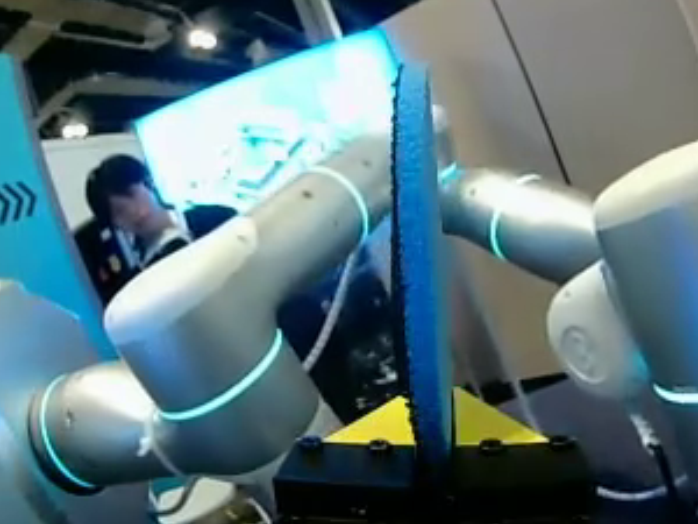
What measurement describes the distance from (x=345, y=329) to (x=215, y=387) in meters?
2.06

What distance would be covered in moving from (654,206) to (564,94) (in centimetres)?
173.3

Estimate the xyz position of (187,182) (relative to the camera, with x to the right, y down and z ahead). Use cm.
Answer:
(-61.5, -28.1, 176.0)

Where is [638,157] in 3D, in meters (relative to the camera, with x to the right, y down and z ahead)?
(1.093, -0.387, 1.597)

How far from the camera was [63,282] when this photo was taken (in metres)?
2.20

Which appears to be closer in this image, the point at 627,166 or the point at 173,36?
the point at 627,166

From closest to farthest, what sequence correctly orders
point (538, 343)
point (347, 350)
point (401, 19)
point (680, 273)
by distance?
point (680, 273) < point (401, 19) < point (538, 343) < point (347, 350)

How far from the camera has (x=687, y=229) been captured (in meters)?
0.17

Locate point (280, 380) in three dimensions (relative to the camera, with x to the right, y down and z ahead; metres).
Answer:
(-0.051, 0.086, 0.349)

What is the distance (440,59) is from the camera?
6.049ft

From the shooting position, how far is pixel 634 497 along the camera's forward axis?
0.55m

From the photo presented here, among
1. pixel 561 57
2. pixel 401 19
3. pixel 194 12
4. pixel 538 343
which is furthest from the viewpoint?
pixel 194 12

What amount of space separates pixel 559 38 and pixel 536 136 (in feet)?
1.32

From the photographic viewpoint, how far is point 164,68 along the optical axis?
220.72 inches

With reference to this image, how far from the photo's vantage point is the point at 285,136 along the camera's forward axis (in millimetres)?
1782

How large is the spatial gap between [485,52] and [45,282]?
2275 mm

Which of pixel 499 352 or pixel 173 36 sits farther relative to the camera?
pixel 173 36

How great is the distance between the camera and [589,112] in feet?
5.36

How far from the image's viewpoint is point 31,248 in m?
2.08

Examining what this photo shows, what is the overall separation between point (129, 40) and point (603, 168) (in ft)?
18.50

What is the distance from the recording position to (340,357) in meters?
2.37

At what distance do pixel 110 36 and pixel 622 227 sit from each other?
629.7cm

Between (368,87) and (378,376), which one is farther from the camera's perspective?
(378,376)
